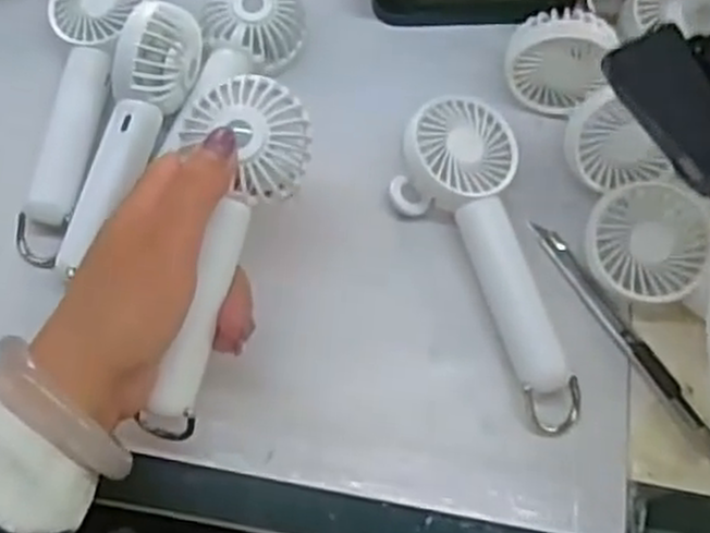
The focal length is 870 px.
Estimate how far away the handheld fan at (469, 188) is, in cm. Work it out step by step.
Endpoints: (456, 95), (541, 433)
Actual span ≈ 17.2 cm
Span in pixels = √((541 - 456)² + (433 - 95)²) = 349 px
Depth = focal length · actual span / span in pixels = 870 · 17.2 / 349 = 42.9 cm
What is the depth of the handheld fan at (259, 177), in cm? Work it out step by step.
Endpoints: (232, 76), (183, 439)
Actual span ≈ 15.6 cm
Span in pixels = √((232 - 183)² + (439 - 76)²) = 366 px
Depth = focal length · actual span / span in pixels = 870 · 15.6 / 366 = 37.1 cm
